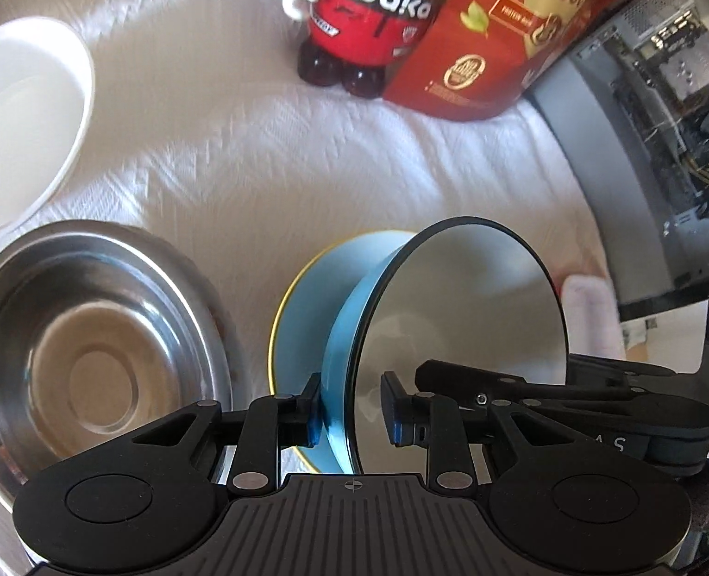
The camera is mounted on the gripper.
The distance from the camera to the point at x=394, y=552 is 4.2 cm.
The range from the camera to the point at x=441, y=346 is 16.9 cm.
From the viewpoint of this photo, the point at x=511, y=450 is 6.7 cm away.
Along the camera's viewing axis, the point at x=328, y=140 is 27.0 cm out.
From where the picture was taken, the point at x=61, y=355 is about 15.0 cm away.
